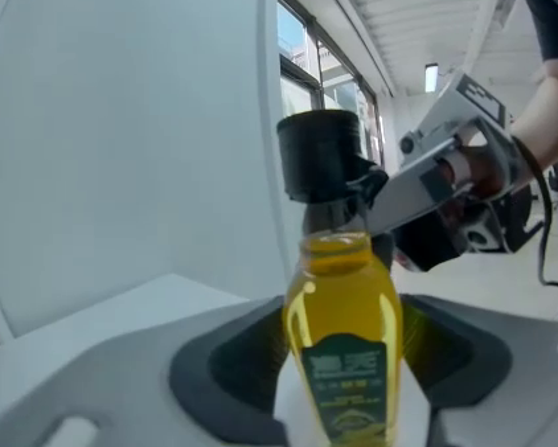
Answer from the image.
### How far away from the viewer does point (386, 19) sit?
1322 millimeters

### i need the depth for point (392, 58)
2034 millimeters

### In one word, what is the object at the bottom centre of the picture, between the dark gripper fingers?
Bottle

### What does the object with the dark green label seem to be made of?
It seems to be made of clear glass or plastic.

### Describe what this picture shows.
A gripper holds a bottle of yellow liquid with a dark green label in a bright white room, while another hand-held device holds a black cylindrical piece above it.

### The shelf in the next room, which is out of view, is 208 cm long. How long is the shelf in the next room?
The shelf in the next room is 208 cm long.

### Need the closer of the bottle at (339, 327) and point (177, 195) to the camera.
The bottle at (339, 327)

